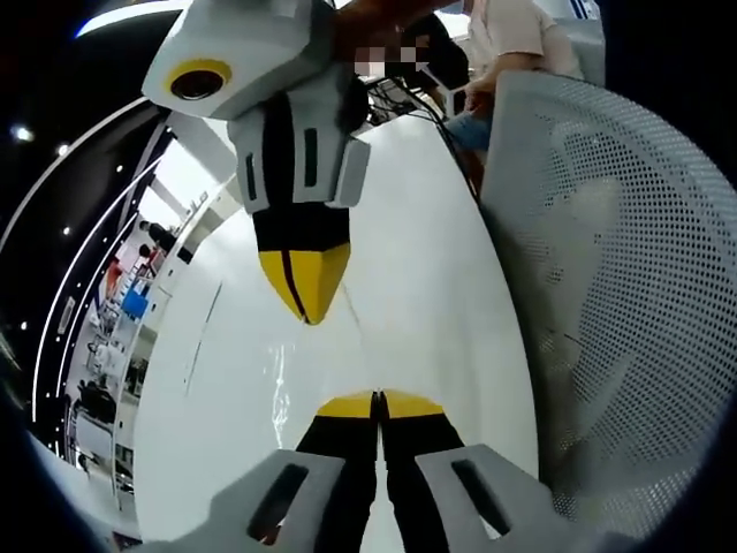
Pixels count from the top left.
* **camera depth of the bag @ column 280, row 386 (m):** 0.255
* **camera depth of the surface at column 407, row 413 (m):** 0.084
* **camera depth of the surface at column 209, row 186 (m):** 4.141
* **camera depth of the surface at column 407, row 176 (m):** 0.377
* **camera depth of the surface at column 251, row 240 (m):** 0.580
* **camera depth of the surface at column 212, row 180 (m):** 4.041
